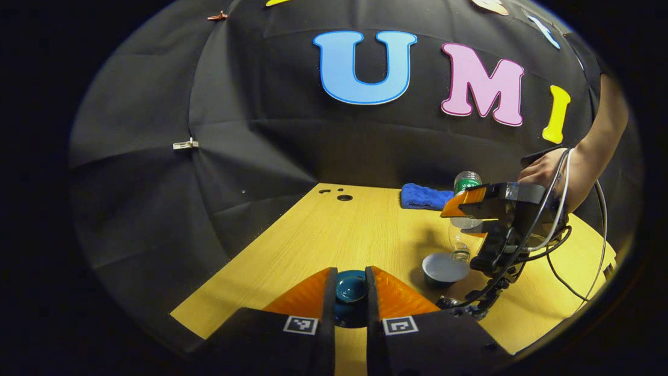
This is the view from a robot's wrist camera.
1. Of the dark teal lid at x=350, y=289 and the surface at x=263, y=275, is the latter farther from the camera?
yes
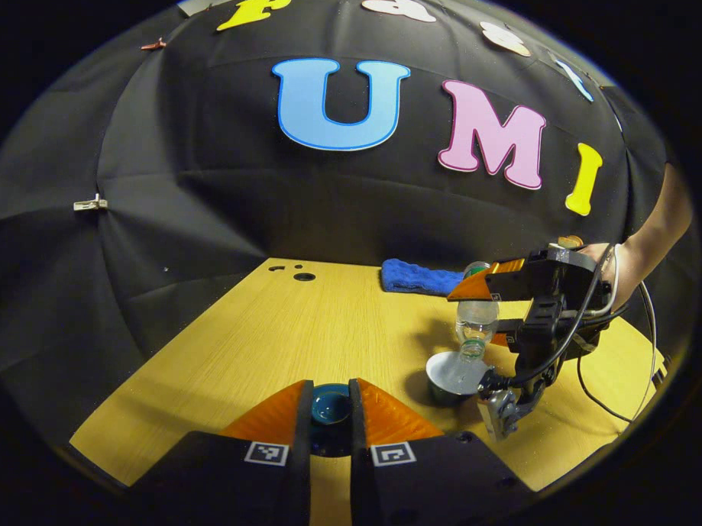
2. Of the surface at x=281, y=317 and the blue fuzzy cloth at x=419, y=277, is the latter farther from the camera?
yes
